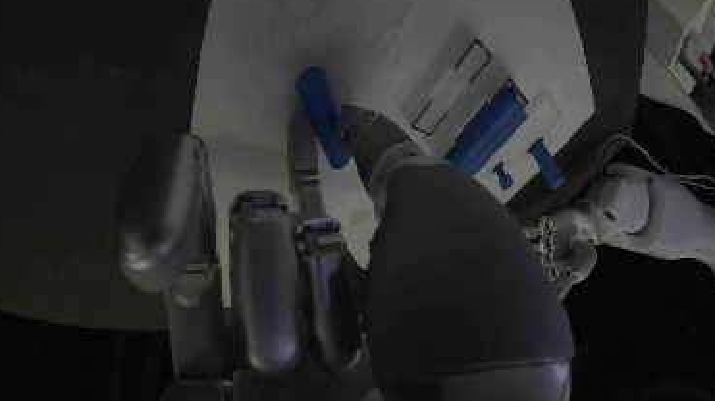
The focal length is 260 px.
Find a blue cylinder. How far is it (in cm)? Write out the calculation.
Location: (505, 114)
Opposite edges: (474, 117), (502, 143)
Span in pixels = sqrt((502 - 474)**2 + (143 - 117)**2) = 38 px
Real span ~ 2.3 cm
Distance from the camera = focal length * real span / span in pixels = 260 * 2.3 / 38 = 15.7 cm
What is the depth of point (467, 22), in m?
0.126
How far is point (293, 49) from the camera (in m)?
0.108
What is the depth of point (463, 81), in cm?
14.0
